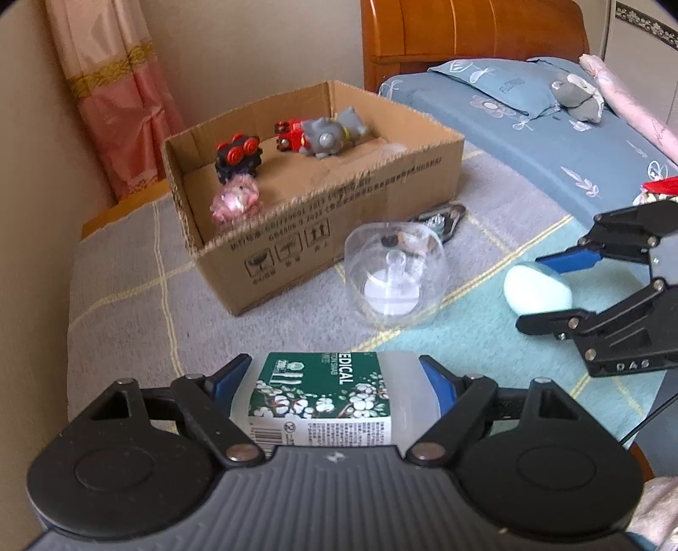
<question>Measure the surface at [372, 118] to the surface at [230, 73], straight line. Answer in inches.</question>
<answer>About 31.4 in</answer>
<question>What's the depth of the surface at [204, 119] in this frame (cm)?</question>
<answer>About 91.1 cm</answer>
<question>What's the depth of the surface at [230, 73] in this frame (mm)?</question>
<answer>About 836 mm</answer>
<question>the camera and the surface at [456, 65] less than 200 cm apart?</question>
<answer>Yes</answer>
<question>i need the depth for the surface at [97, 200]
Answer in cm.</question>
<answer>About 55.7 cm</answer>
